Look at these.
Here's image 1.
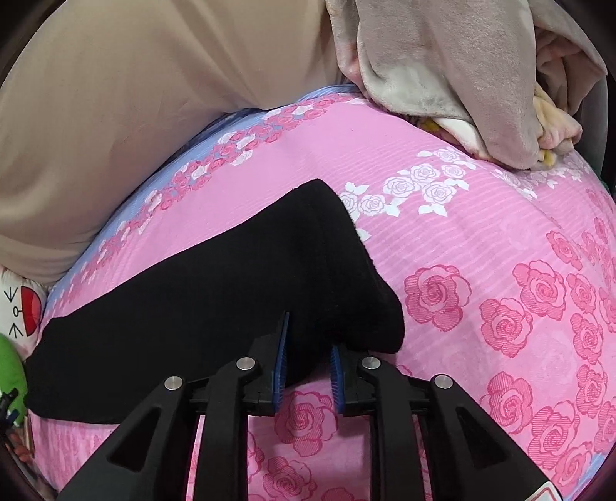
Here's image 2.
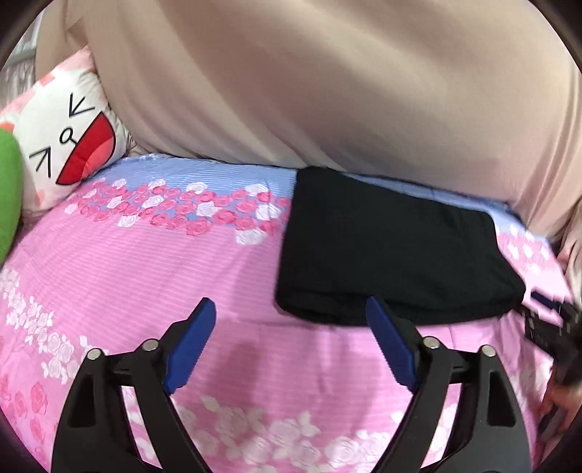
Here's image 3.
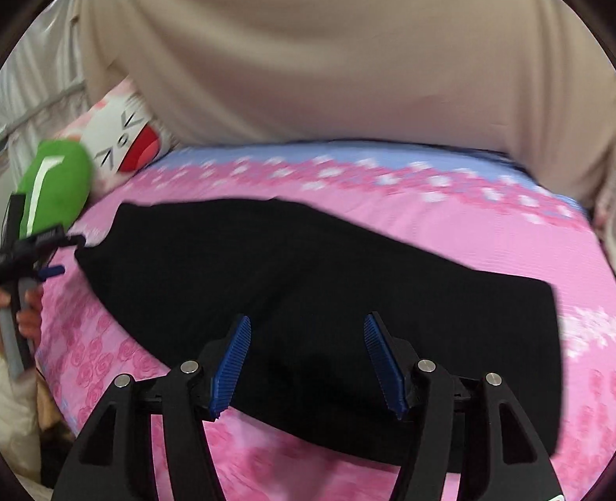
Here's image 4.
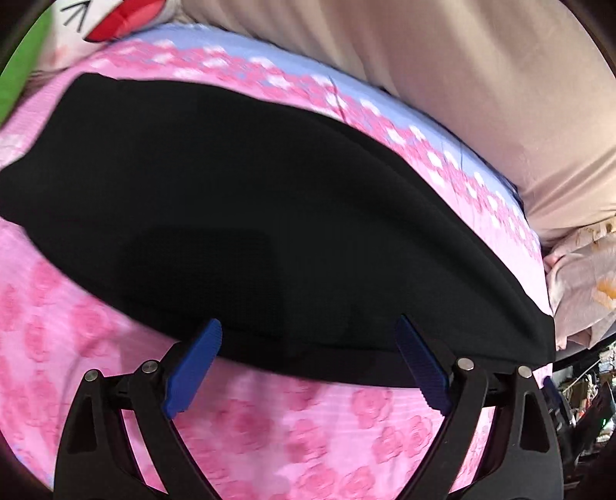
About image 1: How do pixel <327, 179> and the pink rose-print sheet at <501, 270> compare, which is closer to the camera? The pink rose-print sheet at <501, 270>
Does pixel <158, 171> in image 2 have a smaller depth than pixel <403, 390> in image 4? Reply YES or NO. NO
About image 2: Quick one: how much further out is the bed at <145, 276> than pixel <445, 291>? 0.040 m
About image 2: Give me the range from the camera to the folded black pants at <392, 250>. 0.195 m
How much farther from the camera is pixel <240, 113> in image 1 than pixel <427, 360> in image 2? 0.346 m
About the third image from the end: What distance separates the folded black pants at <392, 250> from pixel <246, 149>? 0.307 m
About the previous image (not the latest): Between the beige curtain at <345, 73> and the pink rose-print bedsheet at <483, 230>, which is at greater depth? The beige curtain
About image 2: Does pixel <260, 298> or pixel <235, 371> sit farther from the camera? Pixel <260, 298>
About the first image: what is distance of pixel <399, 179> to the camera 0.172 m
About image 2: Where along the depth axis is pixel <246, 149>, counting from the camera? 0.379 m
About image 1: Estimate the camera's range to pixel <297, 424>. 0.097 m
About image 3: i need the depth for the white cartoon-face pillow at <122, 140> 0.529 m
